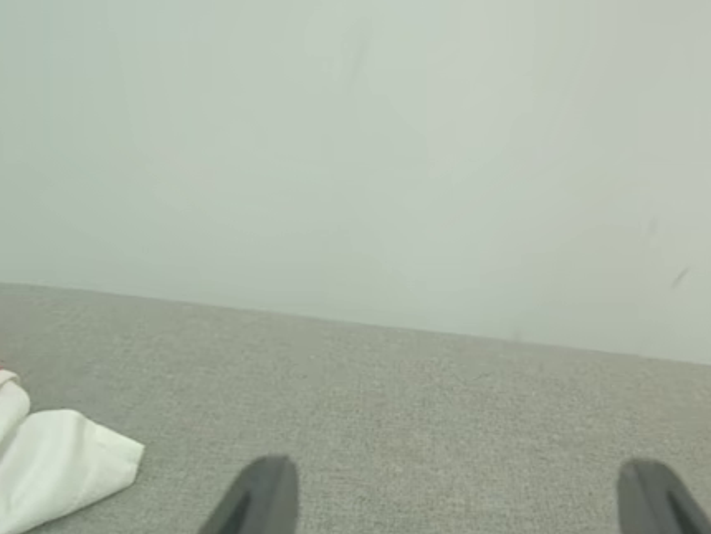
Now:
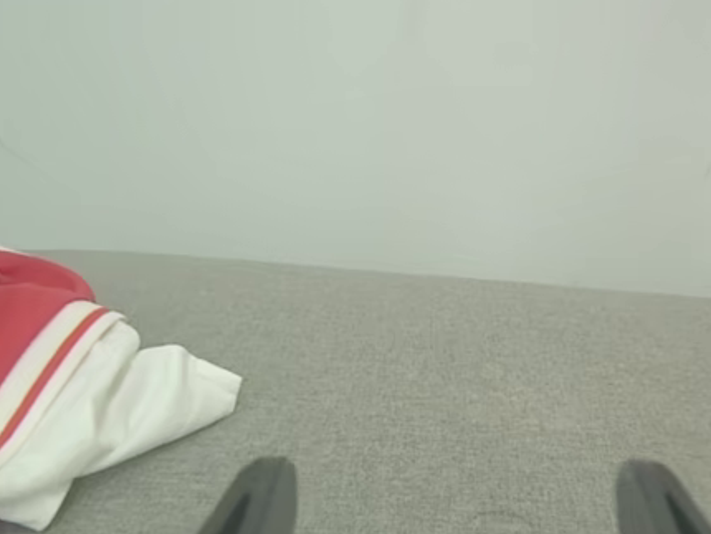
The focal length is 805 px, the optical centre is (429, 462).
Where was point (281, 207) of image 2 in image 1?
[216, 244]
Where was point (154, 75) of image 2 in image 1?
[85, 102]
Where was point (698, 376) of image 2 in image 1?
[633, 450]
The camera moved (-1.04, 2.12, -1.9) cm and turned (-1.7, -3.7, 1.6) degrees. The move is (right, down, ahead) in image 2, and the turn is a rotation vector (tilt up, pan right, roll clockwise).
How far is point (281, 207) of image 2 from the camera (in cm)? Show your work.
Match in image 1: (216, 244)
Lens distortion: small
Corrected for the turn = (216, 244) rotated by (1.7, 3.7, -1.6) degrees = (263, 227)
Shift in y = 227 - 207 = 20 px
Pixels from centre = 227 - 462 = -235 px
Depth = (focal length * move down - pixels from centre * move ahead) / shift = (805 * 2.12 - (-235) * (-1.9)) / 20 = (1706.6 - 446.5) / 20 = 1260.1 / 20 = 63.0 cm
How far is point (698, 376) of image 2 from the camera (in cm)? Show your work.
Match in image 1: (633, 450)
Lens distortion: small
Corrected for the turn = (633, 450) rotated by (1.7, 3.7, -1.6) degrees = (689, 419)
Shift in y = 419 - 376 = 43 px
Pixels from centre = 419 - 462 = -43 px
Depth = (focal length * move down - pixels from centre * move ahead) / shift = (805 * 2.12 - (-43) * (-1.9)) / 43 = (1706.6 - 81.7) / 43 = 1624.9 / 43 = 37.8 cm
